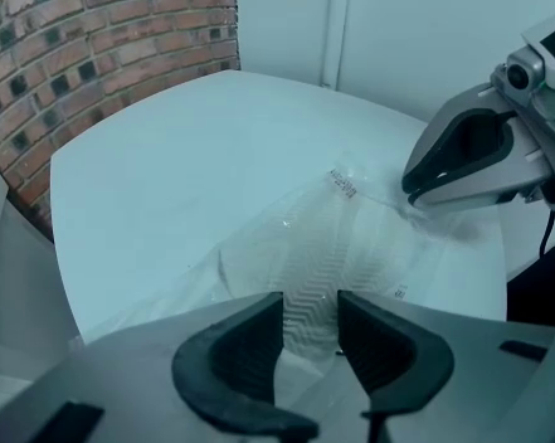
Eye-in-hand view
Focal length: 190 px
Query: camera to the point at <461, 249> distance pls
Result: Approximately 14.2 centimeters.
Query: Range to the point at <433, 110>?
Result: The camera is 32.4 centimeters from the point at <433, 110>.
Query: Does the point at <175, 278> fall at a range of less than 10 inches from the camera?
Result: yes
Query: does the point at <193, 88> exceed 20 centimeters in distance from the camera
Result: yes
